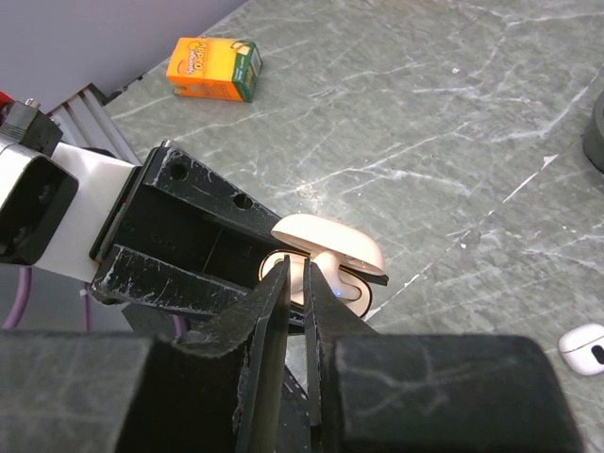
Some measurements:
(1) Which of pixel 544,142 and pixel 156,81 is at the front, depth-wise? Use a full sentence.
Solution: Of pixel 544,142 and pixel 156,81, the shallower in depth is pixel 544,142.
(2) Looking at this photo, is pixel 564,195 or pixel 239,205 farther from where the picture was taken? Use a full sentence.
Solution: Looking at pixel 564,195 and pixel 239,205, the one further back is pixel 564,195.
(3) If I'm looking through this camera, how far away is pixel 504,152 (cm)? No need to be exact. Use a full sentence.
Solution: Pixel 504,152 has a depth from the camera of 48cm.
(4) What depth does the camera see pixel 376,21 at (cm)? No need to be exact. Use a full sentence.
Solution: Seen from the camera, pixel 376,21 lies at a depth of 57cm.
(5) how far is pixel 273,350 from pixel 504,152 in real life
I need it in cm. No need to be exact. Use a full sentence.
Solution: The Euclidean distance from pixel 504,152 to pixel 273,350 measures 48cm.
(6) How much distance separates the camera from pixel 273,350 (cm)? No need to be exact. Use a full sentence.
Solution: In camera coordinates, pixel 273,350 has a depth of 10cm.
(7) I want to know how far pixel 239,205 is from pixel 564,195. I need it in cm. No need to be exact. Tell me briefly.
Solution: Straight-line distance, pixel 239,205 to pixel 564,195: 44cm.
